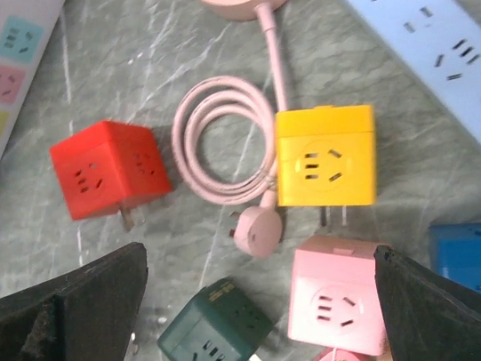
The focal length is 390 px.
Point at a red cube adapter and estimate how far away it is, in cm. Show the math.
Pixel: (110, 172)
Edges: (94, 125), (131, 227)
Size in the image = √((131 − 94)² + (227 − 125)²) = 109 px
Physical size ≈ 8.3 cm
Distance from the camera = focal length × physical size / size in the image = 390 × 8.3 / 109 = 29.7 cm
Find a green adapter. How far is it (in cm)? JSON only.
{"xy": [212, 337], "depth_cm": 26.3}
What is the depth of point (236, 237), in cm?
28.2
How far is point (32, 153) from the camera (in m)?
0.370
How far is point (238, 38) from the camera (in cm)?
30.2
